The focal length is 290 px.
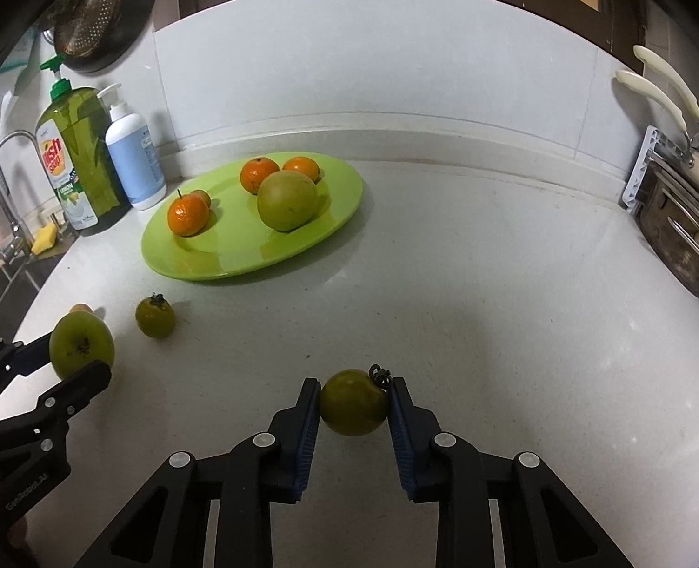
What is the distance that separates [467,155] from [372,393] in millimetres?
340

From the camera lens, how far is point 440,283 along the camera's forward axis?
19.4 centimetres

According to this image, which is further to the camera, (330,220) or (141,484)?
(330,220)

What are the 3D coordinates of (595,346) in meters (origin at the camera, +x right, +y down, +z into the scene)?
(0.180, 0.041, 0.149)

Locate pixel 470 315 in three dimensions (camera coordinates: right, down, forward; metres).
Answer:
(0.079, 0.019, 0.173)

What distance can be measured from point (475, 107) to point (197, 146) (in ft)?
1.24

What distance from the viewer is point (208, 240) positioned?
23.4cm

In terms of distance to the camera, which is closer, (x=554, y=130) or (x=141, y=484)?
(x=141, y=484)

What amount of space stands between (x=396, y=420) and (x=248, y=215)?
230 mm

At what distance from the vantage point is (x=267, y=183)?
0.21m

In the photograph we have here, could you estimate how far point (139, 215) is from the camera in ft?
0.99

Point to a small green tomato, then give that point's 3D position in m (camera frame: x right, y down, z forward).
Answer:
(354, 402), at (0.002, 0.044, 0.101)

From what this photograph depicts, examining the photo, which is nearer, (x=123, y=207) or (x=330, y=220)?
(x=330, y=220)

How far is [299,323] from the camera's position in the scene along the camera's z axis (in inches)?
6.85

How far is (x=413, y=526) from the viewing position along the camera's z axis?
0.09 meters

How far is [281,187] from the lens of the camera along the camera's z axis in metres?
0.20

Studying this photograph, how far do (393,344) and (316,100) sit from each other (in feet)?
1.01

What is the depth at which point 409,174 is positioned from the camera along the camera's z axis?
12.42 inches
